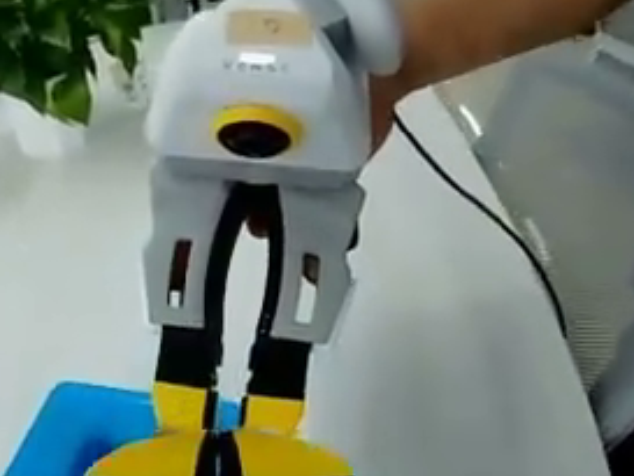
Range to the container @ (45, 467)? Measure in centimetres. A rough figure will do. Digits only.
23
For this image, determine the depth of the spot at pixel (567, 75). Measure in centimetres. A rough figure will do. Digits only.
48
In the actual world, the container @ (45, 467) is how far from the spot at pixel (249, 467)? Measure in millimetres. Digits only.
218
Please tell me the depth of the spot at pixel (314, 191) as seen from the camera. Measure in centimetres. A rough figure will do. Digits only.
19
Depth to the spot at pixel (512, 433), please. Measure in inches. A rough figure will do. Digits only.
11
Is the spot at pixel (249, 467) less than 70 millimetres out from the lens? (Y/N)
N
